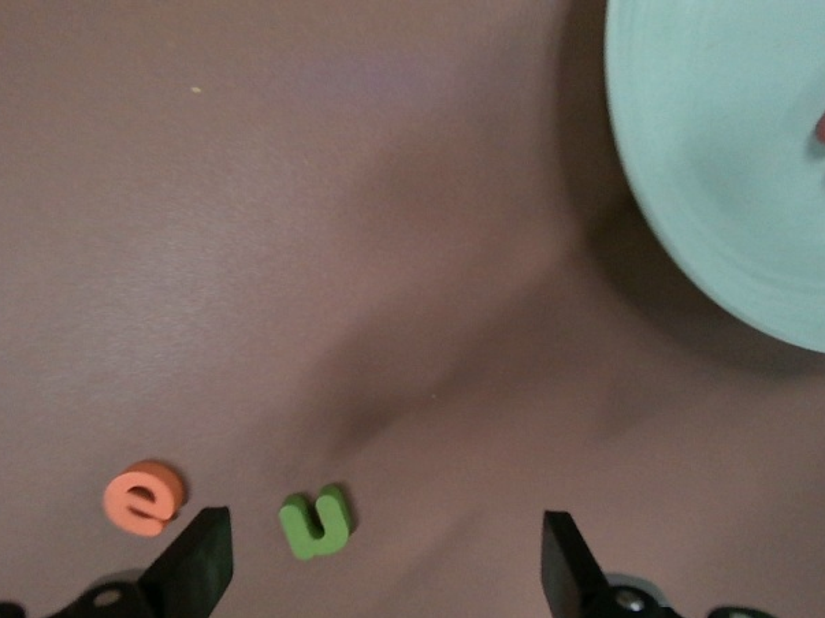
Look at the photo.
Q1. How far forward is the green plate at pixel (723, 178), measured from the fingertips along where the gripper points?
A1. Around 0.025 m.

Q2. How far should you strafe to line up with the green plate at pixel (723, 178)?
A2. Right: 0.111 m.

